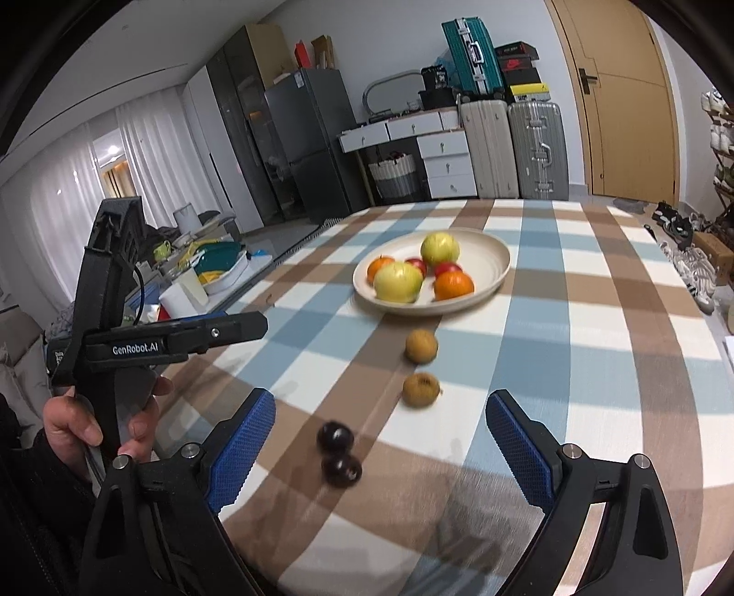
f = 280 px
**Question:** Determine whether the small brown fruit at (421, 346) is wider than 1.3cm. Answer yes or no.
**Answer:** Yes.

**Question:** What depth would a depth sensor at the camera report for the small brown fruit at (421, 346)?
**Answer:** 23.0cm.

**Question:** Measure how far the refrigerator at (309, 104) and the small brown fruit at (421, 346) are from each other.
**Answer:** 232.0cm.

